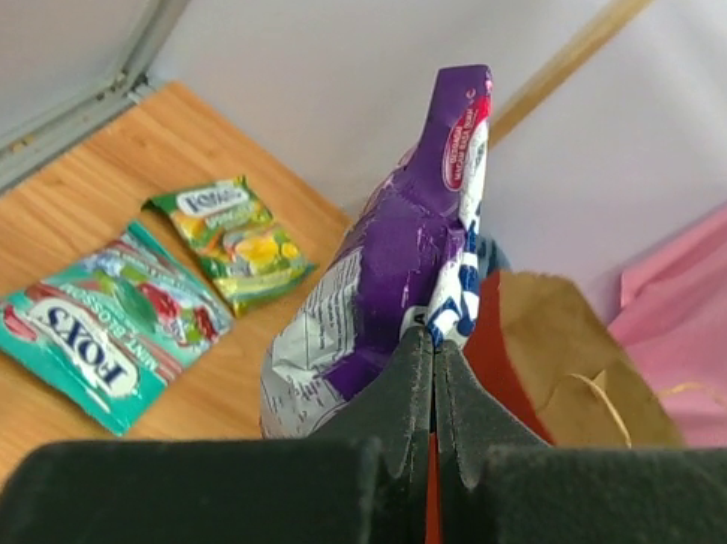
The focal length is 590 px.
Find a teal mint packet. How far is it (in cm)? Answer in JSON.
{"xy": [109, 328], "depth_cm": 45.7}
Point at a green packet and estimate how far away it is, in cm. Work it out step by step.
Pixel: (246, 253)
Edges: (193, 187), (279, 294)
Size in pixels = √((279 - 193)² + (294 - 187)²) = 137 px
True size ≈ 14.6 cm
Depth = focal length · true size / size in pixels = 590 · 14.6 / 137 = 62.9 cm
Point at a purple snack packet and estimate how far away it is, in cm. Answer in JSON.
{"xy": [403, 271], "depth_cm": 14.5}
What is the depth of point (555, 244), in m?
0.841
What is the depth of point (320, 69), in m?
0.726
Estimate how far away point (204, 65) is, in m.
0.736
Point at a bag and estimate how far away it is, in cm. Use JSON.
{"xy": [542, 353], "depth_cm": 49.3}
